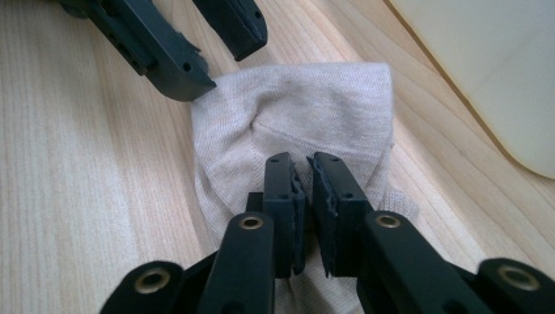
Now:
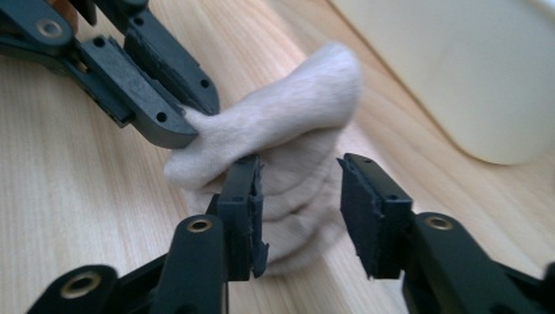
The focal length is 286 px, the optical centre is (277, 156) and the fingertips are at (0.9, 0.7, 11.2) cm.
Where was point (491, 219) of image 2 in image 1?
[544, 239]
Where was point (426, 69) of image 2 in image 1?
[485, 67]
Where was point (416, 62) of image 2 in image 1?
[475, 57]
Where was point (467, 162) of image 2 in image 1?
[520, 174]
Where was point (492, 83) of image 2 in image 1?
out of view
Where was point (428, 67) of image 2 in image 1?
[489, 64]
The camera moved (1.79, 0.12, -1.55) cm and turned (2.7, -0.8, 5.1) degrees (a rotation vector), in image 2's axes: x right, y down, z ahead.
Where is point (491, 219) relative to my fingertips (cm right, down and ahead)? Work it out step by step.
In image 1: (544, 239)
Lens distortion: small
With the camera's turn undone = (544, 239) rotated by (-2.7, 0.8, -5.1) degrees = (562, 230)
Disparity in x = 562 - 491 = 71 px
Pixels from centre = 562 - 277 = 285 px
Depth = (focal length · move right - pixels from centre · move ahead) / disparity = (286 · 1.79 - 285 · (-1.55)) / 71 = (511.94 - (-441.75)) / 71 = 953.69 / 71 = 13.4 cm
Right of the camera ≈ 10.2 cm
Down from the camera ≈ 3.0 cm
From the fingertips = (right, down, depth) - fingertips = (10.2, 3.0, 13.4) - (0.9, 0.7, 11.2) = (9.3, 2.3, 2.2) cm
Between the fingers? no
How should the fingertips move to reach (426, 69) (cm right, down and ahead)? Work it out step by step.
In image 1: (485, 67)
Lens distortion: small
With the camera's turn undone = (485, 67) rotated by (-2.7, 0.8, -5.1) degrees = (480, 63)
Disparity in x = 480 - 426 = 54 px
Pixels from centre = 480 - 277 = 203 px
Depth = (focal length · move right - pixels from centre · move ahead) / disparity = (286 · 1.79 - 203 · (-1.55)) / 54 = (511.94 - (-314.65)) / 54 = 826.59 / 54 = 15.3 cm
Right of the camera = (x - centre x) · depth / focal length = (426 - 277) · 15.3 / 286 = 8.0 cm
Down from the camera = (y - centre y) · depth / focal length = (69 - 156) · 15.3 / 286 = -4.7 cm
From the fingertips = (right, down, depth) - fingertips = (8.0, -4.7, 15.3) - (0.9, 0.7, 11.2) = (7.1, -5.4, 4.1) cm
Between the fingers? no
